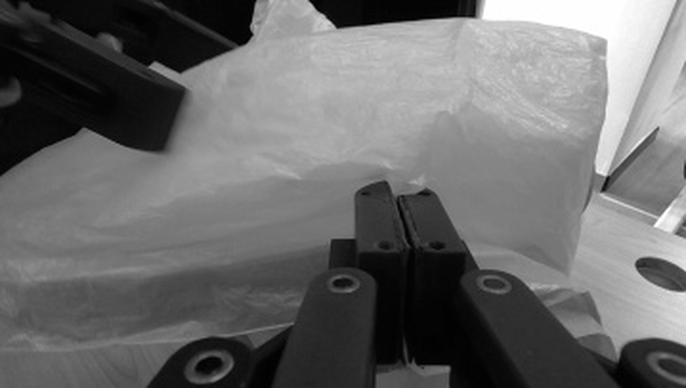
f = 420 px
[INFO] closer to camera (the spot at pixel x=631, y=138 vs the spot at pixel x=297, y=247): spot at pixel x=297, y=247
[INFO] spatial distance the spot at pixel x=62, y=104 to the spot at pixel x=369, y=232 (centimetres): 12.6
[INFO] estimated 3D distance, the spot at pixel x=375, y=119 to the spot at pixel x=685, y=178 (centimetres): 222.8
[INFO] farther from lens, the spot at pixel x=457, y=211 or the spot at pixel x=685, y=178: spot at pixel x=685, y=178
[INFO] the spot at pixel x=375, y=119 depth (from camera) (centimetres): 12.2
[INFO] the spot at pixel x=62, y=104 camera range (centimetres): 14.6
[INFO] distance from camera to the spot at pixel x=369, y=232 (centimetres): 8.3
